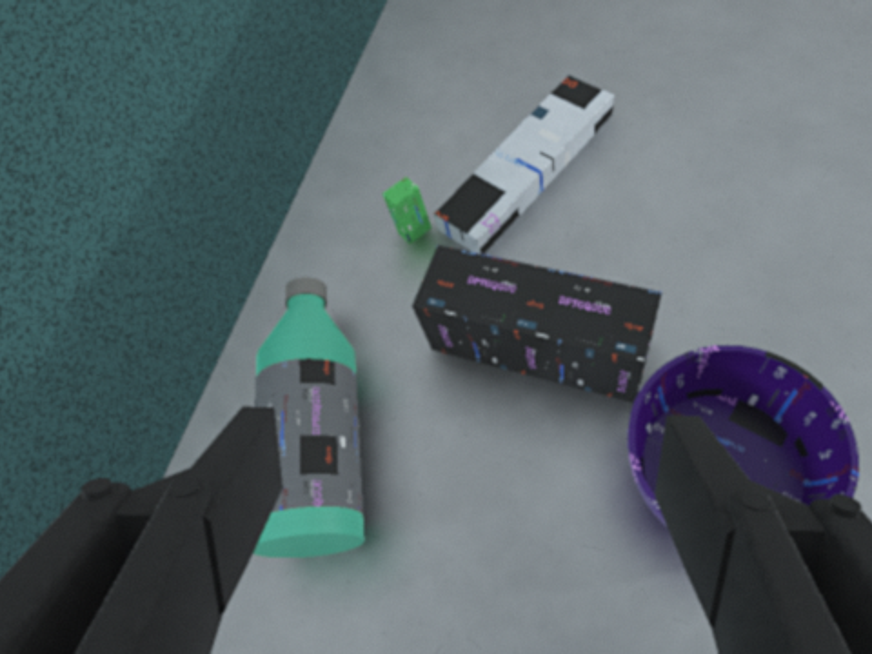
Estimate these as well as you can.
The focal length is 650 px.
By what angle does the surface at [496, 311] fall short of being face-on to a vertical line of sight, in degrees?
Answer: 0
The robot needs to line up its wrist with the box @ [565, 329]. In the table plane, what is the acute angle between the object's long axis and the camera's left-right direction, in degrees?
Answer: 21
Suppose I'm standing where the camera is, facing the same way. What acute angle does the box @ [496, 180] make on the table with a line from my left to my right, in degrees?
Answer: 48
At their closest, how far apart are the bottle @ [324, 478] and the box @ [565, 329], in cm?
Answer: 5.0
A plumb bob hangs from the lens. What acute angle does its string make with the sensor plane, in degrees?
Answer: 60
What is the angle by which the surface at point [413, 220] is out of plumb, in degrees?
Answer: 0
